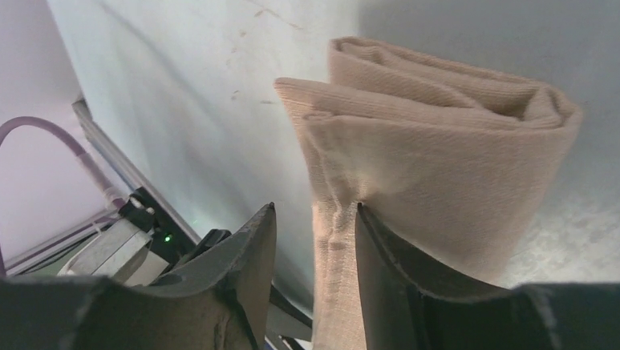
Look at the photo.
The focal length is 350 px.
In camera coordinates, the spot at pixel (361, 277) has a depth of 12.6 cm.
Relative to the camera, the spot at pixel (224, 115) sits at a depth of 23.3 cm.
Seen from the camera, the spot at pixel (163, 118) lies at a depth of 31.5 cm.
